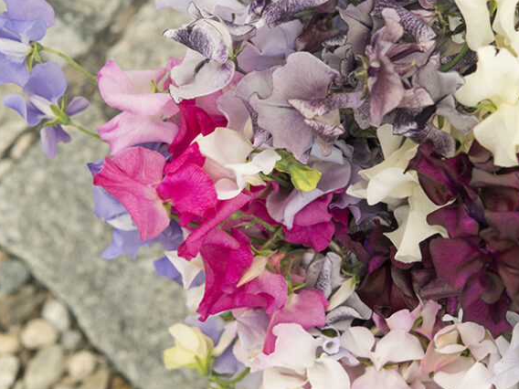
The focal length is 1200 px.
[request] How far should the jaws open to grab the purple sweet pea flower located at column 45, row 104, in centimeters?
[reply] 3.9 cm.
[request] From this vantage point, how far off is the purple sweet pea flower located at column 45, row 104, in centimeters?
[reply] 50.3 cm.
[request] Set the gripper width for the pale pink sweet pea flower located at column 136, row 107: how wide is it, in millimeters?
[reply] 35 mm.
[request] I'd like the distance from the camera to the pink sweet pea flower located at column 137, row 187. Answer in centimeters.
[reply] 45.8 cm.
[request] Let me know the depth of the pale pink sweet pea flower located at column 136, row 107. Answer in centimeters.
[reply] 47.4 cm.
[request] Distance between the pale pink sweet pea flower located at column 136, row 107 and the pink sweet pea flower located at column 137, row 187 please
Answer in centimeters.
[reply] 3.6 cm.
